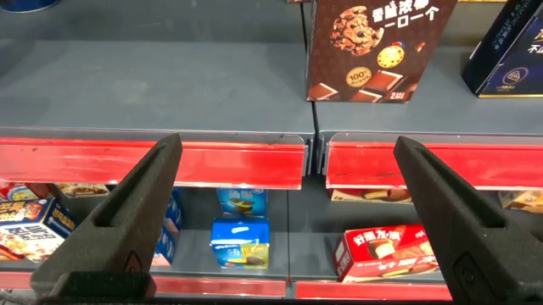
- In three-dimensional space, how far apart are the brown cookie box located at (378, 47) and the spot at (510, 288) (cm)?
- About 17 cm.
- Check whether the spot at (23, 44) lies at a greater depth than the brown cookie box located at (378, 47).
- Yes.
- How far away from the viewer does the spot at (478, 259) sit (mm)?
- About 74 mm.
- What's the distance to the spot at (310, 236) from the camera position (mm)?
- About 580 mm.
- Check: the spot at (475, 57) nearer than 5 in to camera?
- No.
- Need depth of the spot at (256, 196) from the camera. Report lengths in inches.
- About 21 in.
